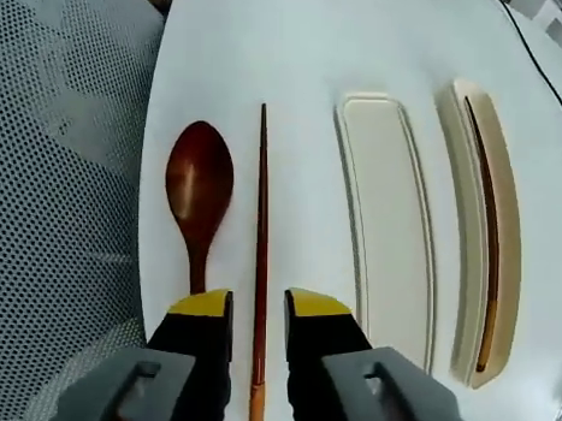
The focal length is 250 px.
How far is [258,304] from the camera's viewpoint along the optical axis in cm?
13.8

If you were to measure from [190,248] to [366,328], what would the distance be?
4.55 inches

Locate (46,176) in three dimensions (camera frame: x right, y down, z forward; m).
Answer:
(-0.131, -0.014, 0.097)

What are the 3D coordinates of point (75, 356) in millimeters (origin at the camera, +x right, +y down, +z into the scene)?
(-121, 98, 98)

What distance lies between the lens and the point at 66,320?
0.10 metres

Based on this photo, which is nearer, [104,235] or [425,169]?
[104,235]

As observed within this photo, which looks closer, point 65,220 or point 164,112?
point 65,220

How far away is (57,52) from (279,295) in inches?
8.07

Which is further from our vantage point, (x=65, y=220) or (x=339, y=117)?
(x=339, y=117)

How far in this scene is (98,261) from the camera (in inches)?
5.15

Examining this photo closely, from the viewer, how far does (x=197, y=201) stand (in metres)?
0.14

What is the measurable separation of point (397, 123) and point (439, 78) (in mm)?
83

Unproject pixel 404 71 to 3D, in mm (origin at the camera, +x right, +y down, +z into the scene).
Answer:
(109, -112, 173)

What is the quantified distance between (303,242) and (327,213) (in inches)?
0.87

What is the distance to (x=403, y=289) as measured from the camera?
0.474ft

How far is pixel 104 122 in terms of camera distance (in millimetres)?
136

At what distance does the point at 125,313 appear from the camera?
5.75 inches

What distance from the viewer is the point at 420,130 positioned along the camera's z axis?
164 mm

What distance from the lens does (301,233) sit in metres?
0.15

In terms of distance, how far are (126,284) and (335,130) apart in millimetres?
179

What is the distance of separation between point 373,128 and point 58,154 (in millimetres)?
204
